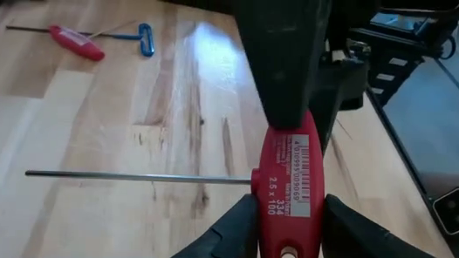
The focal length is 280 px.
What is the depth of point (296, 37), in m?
0.10
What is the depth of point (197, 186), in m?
0.29
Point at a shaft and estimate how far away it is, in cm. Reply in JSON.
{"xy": [100, 175], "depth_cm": 26.3}
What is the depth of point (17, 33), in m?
0.35
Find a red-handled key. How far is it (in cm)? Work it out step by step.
Position in the image: (75, 42)
Opposite edges: (48, 29), (103, 56)
Span in pixels = sqrt((103 - 48)^2 + (56 - 29)^2) = 61 px
Real span ≈ 7.8 cm
Depth = focal length * real span / span in pixels = 280 * 7.8 / 61 = 35.8 cm
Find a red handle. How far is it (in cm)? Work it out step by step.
Position in the image: (286, 179)
Opposite edges: (259, 204), (323, 200)
Span in pixels = sqrt((323 - 259)^2 + (204 - 200)^2) = 64 px
Real span ≈ 2.2 cm
Depth = focal length * real span / span in pixels = 280 * 2.2 / 64 = 9.6 cm
